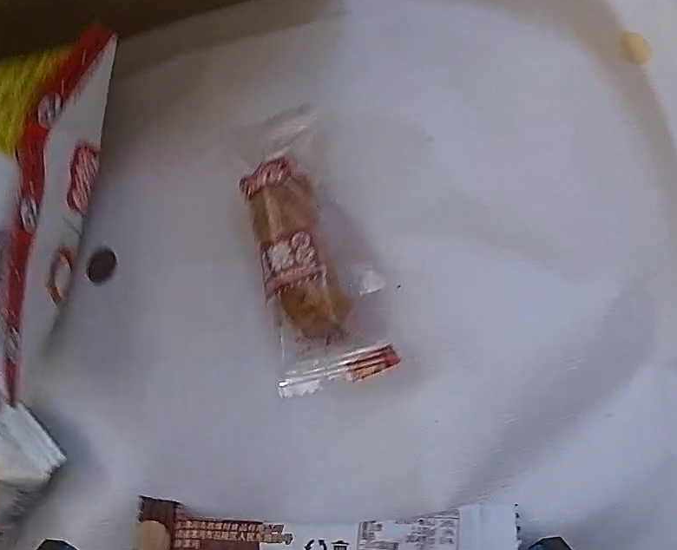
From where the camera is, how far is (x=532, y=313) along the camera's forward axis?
0.122 m

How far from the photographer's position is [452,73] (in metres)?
0.144

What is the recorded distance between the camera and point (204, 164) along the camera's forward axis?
0.476 ft

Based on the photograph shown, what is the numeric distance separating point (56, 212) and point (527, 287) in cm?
11.9

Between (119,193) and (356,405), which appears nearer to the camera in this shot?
(356,405)

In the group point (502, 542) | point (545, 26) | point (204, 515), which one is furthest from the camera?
point (545, 26)

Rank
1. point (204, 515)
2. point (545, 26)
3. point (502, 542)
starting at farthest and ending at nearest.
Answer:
point (545, 26) → point (204, 515) → point (502, 542)

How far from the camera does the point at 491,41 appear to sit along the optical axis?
0.477 ft

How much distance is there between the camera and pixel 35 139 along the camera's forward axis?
11.6 centimetres

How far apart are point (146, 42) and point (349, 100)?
73 millimetres

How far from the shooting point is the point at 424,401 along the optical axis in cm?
12.0

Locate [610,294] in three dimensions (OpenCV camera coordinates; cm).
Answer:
(6.7, 0.2, 12.1)

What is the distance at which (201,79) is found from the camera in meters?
0.153

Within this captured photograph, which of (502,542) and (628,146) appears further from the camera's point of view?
(628,146)

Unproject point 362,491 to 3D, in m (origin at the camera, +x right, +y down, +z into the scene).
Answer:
(0.006, 0.049, 0.116)

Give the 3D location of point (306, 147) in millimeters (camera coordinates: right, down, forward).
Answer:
(-8, -35, 142)

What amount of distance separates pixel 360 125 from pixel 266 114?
1.06 inches

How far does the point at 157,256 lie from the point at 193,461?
0.056 meters

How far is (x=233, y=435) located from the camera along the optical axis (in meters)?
0.124

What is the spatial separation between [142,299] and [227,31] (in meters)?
0.090

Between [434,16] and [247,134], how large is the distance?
0.225 ft

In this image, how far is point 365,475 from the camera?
0.117 m
